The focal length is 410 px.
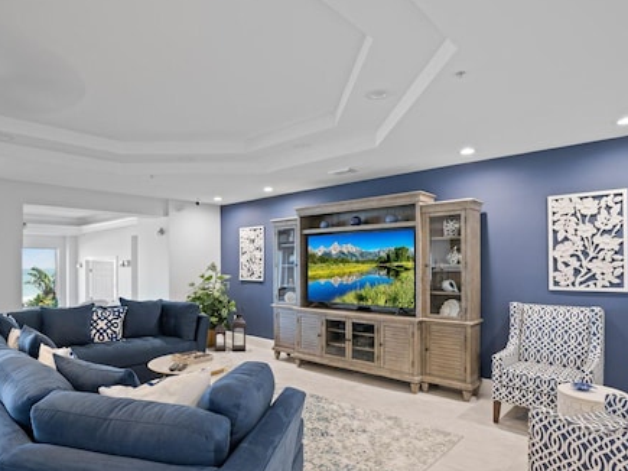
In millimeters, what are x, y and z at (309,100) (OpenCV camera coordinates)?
(-49, -1128, 3534)

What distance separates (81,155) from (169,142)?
1030 mm

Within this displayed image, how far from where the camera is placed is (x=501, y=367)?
359 centimetres

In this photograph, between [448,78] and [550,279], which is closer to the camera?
[448,78]

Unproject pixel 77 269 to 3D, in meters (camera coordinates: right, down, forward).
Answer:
(-5.88, 0.86, 9.73)

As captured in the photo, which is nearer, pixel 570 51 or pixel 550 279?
pixel 570 51

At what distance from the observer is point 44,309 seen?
4363 millimetres

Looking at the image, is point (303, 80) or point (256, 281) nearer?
point (303, 80)

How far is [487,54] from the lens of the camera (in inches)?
94.1

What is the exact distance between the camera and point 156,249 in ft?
23.3

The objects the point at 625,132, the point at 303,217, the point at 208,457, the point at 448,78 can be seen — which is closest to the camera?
the point at 208,457

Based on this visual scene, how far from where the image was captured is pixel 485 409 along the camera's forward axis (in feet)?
12.7

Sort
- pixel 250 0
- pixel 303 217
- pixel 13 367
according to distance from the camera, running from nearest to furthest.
pixel 13 367, pixel 250 0, pixel 303 217

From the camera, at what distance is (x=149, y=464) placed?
1238mm

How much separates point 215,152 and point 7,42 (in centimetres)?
234

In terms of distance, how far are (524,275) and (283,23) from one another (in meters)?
3.38

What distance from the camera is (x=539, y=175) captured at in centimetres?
425

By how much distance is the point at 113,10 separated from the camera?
2226 millimetres

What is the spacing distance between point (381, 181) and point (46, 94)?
149 inches

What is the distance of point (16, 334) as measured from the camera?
116 inches

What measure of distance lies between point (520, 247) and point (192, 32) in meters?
3.63

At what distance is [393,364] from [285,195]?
3.24 meters

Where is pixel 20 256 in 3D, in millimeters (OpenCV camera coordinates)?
(-3790, 278, 5045)
